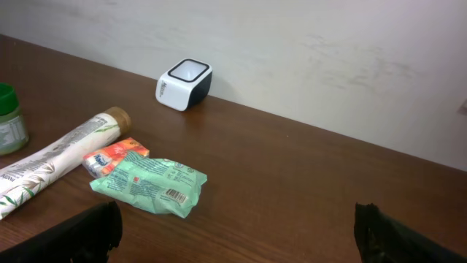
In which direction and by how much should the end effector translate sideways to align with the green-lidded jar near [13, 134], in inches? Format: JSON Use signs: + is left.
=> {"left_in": 11.7}
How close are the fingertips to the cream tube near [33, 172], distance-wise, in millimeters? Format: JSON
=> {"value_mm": 291}
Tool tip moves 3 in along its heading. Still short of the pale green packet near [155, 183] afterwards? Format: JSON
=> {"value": true}
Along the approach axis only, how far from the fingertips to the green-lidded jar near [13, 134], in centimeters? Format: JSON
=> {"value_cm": 21.5}
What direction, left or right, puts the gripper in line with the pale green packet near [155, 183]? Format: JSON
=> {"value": "left"}
